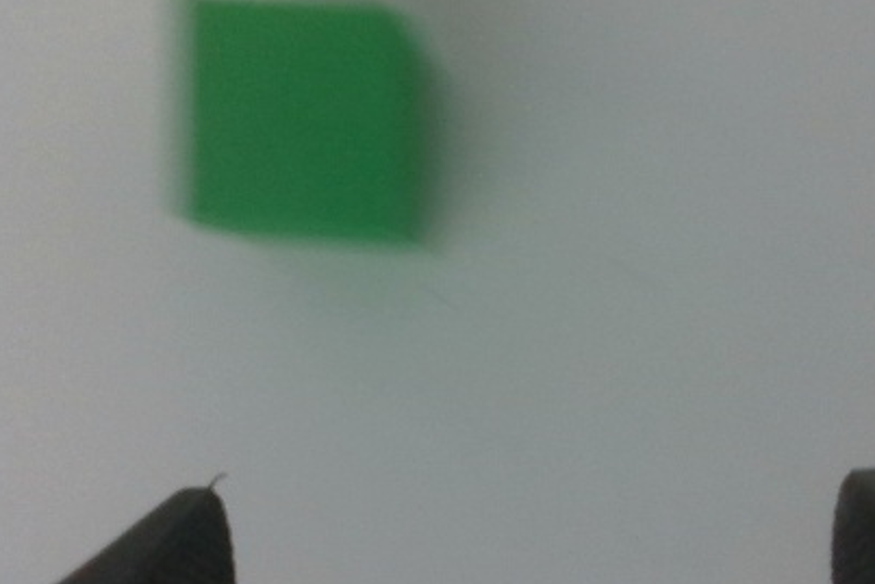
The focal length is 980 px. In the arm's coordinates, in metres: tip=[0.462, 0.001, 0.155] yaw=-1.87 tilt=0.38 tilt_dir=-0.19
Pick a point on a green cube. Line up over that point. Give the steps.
Green cube: pixel (309, 118)
Spot straight below the gripper: (547, 412)
Offset right in the image: about -0.047 m
Offset up in the image: about 0.069 m
Image right, in the arm's axes = (cos(yaw), sin(yaw)) = (cos(-1.87), sin(-1.87)) = (-0.295, -0.956)
Image up, in the arm's axes = (-sin(yaw), cos(yaw)) = (0.956, -0.295)
Move = offset right * image right + offset up * image up = -0.047 * (-0.295, -0.956) + 0.069 * (0.956, -0.295) = (0.080, 0.025) m
Goal = tip + move = (0.462, 0.001) + (0.080, 0.025) = (0.542, 0.026) m
Distance to move = sqrt(0.080^2 + 0.025^2) = 0.084 m
Lined up to begin with (within 0.02 m)? 0.084 >= 0.02, so no
